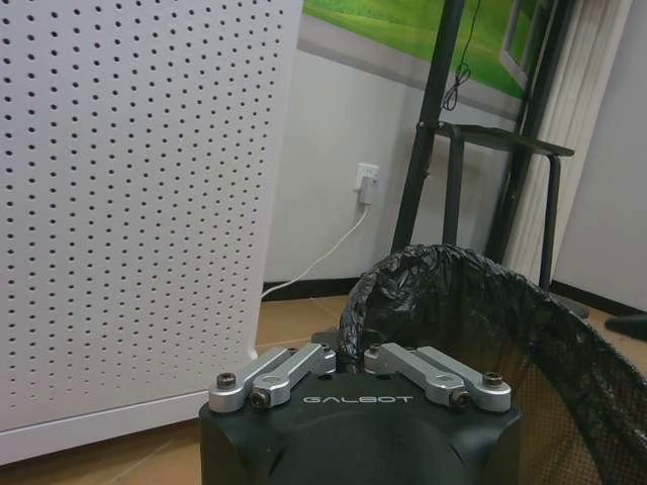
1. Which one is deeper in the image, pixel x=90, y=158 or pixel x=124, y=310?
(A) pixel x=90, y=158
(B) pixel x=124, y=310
(B) pixel x=124, y=310
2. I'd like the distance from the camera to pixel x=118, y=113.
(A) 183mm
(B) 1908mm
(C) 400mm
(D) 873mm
(C) 400mm
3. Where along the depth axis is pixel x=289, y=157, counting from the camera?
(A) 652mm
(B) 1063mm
(B) 1063mm
